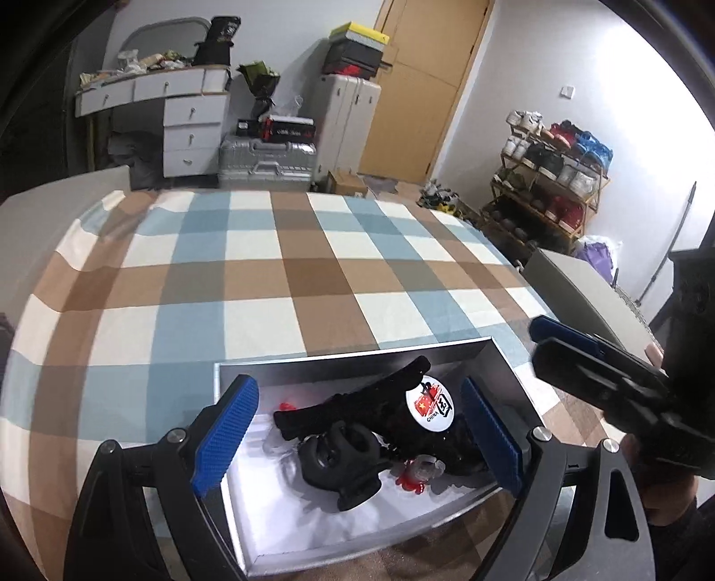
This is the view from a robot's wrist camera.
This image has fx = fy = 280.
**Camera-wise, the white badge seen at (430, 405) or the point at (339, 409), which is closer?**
the point at (339, 409)

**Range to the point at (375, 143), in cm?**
191.6 centimetres

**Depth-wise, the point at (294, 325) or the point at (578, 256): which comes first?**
the point at (294, 325)

